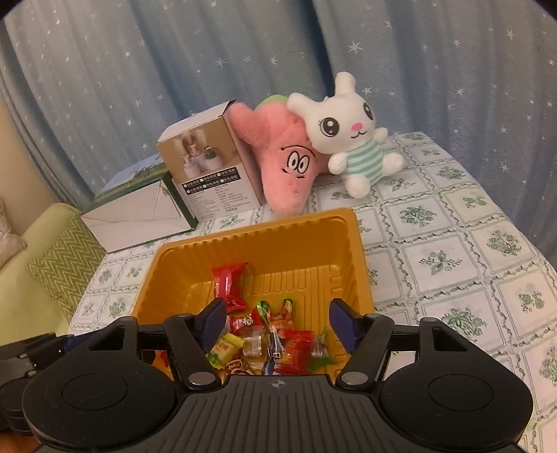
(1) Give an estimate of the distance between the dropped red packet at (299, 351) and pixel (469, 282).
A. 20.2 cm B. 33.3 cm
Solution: A
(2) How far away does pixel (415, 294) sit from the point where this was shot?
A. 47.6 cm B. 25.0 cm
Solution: B
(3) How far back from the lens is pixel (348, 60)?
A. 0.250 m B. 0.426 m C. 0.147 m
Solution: B
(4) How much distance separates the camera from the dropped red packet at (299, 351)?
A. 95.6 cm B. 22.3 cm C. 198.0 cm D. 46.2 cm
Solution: B
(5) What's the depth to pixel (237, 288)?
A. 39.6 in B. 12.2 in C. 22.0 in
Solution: B
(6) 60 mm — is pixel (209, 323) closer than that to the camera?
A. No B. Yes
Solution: A
